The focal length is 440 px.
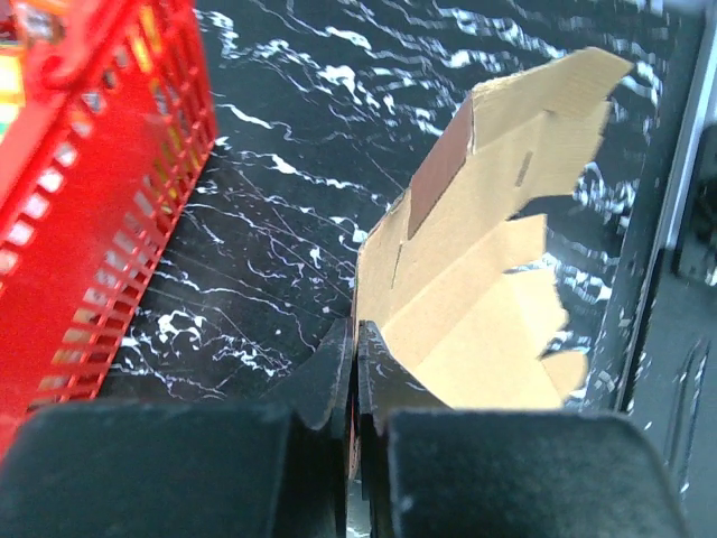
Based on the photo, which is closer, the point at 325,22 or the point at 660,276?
the point at 660,276

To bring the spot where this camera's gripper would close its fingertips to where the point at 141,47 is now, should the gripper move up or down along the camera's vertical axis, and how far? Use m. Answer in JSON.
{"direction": "up", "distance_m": 0.152}

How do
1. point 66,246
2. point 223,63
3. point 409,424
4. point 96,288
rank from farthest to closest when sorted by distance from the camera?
point 223,63, point 96,288, point 66,246, point 409,424

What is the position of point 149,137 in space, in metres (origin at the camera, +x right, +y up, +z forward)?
(-0.147, 0.095, 0.302)

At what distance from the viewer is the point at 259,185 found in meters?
0.439

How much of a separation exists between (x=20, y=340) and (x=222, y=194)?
0.231 metres

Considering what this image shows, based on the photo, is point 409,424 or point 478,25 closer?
point 409,424

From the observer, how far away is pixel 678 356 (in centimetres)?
42.5

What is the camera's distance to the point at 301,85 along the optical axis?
0.472 m

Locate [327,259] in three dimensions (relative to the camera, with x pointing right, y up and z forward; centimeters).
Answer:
(-3.1, 1.3, 42.5)

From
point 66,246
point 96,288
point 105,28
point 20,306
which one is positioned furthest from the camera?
point 96,288

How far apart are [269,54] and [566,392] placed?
465 mm

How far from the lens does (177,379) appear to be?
1.270 feet

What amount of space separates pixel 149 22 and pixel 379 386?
0.268 meters

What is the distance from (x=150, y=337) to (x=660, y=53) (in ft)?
2.140

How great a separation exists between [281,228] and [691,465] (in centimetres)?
44.2

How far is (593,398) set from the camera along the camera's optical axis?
413 millimetres

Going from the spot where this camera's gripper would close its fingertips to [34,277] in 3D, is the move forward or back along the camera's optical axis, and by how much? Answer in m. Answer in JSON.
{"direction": "forward", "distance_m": 0.085}

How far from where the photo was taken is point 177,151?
1.164 ft

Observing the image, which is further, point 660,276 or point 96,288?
point 660,276

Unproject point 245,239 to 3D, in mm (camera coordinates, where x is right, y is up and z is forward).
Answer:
(-111, 33, 424)

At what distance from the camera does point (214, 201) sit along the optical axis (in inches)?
17.00

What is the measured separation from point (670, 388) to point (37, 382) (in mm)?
525

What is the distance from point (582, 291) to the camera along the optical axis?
43.6 centimetres

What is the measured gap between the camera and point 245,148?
44.9cm

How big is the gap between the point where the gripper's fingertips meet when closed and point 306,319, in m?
0.265

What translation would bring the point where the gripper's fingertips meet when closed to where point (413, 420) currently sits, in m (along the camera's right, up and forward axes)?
(0.006, 0.008, -0.115)
